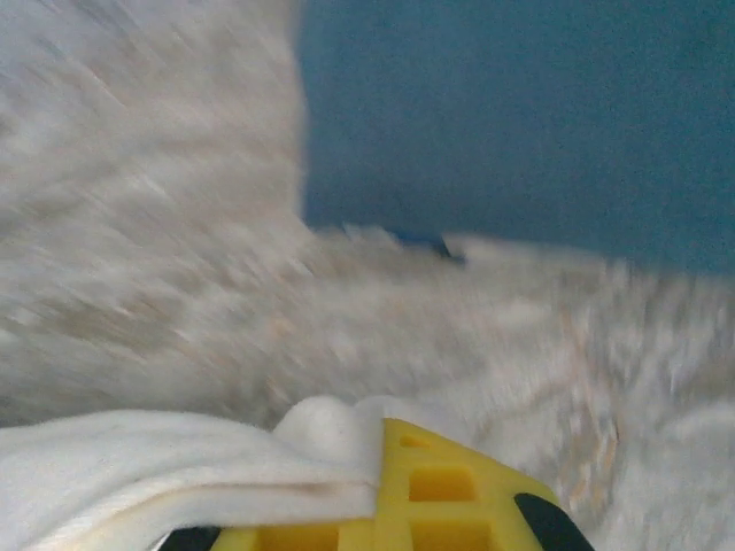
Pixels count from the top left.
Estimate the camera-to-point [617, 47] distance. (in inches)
Its depth is about 6.2in.
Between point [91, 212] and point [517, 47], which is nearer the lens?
The closer one is point [517, 47].
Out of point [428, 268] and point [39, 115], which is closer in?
It looks like point [428, 268] is nearer.
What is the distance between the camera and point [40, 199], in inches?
13.2in or so.
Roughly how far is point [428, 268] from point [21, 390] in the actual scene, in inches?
Roughly 11.7in.
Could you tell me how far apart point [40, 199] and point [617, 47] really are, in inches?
15.0in or so.
